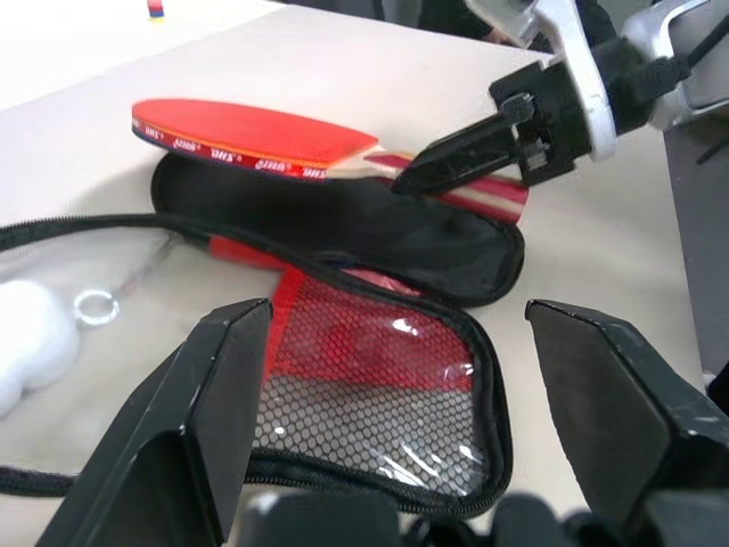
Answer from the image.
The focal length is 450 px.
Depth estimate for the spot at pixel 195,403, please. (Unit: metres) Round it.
0.06 m from the camera.
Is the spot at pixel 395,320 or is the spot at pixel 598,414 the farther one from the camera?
The spot at pixel 395,320, by depth.
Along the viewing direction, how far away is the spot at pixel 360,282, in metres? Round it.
0.25 m, roughly.
